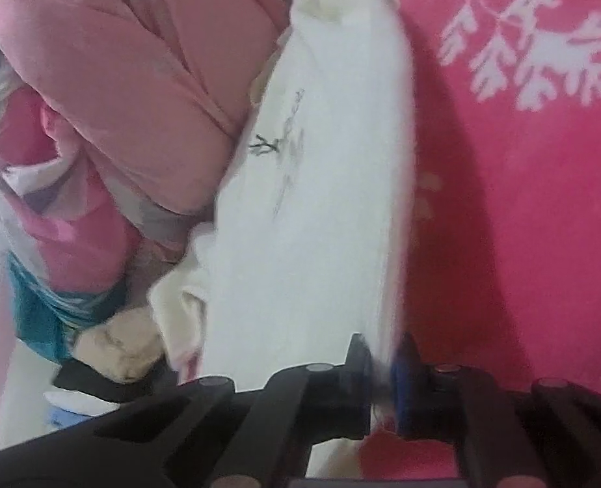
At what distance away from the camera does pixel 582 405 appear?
0.232 ft

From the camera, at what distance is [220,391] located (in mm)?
90

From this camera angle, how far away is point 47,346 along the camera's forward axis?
3.106 feet

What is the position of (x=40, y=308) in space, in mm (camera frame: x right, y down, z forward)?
(-540, 124, 886)

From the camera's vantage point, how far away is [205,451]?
0.076 metres

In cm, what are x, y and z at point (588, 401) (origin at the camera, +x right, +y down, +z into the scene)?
(5.1, 2.8, 7.2)

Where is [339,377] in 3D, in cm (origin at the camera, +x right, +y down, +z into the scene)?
(0.8, 2.9, 10.4)

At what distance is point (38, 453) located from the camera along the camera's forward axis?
0.063 meters

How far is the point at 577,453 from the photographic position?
5.8cm

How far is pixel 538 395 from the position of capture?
79 millimetres

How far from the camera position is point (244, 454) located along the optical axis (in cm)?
6.8

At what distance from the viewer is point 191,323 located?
706 millimetres
